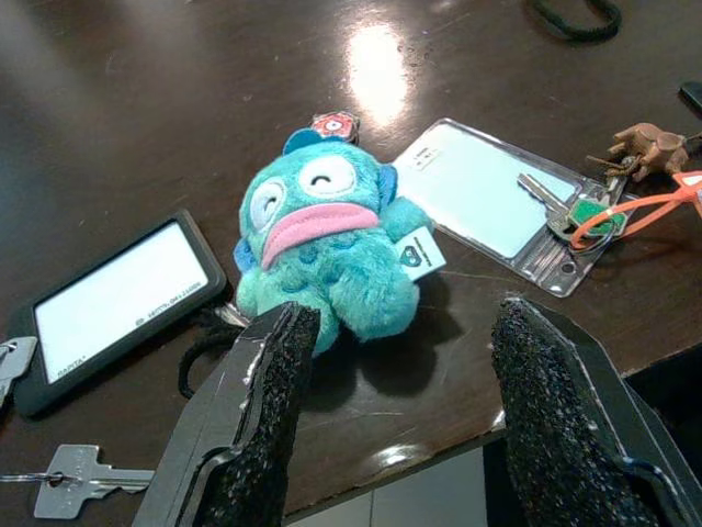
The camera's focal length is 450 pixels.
The picture puts pixel (320, 473) at a depth of 16.8 cm.
Looking at pixel (372, 31) and pixel (259, 221), the camera sits closer to pixel (259, 221).
In this photo, of pixel (40, 216) and pixel (92, 495), the one closer to the camera is pixel (92, 495).
In this image, the depth of pixel (78, 407) is roughly 20.2 cm.
The estimated depth of pixel (193, 269) from the camera is 22.1 cm.
